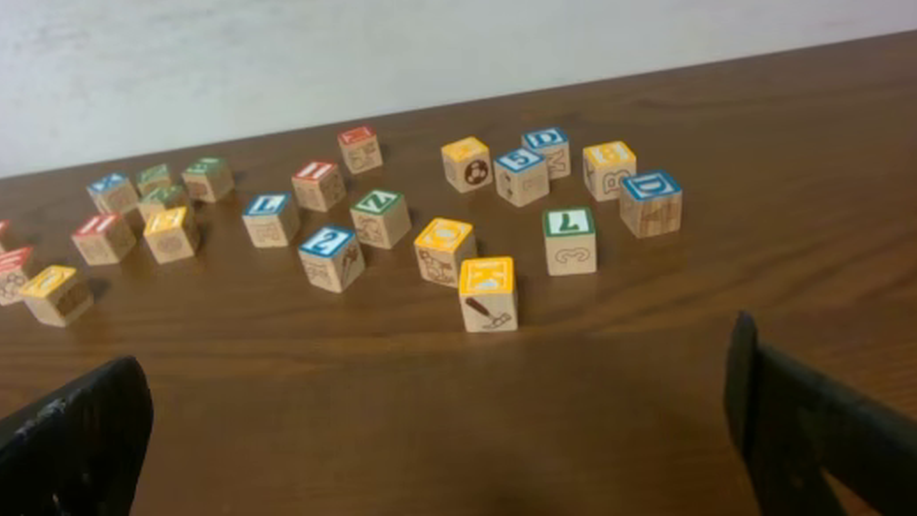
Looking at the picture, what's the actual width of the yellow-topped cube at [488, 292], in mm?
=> 30 mm
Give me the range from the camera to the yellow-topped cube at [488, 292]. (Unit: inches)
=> 12.5 in
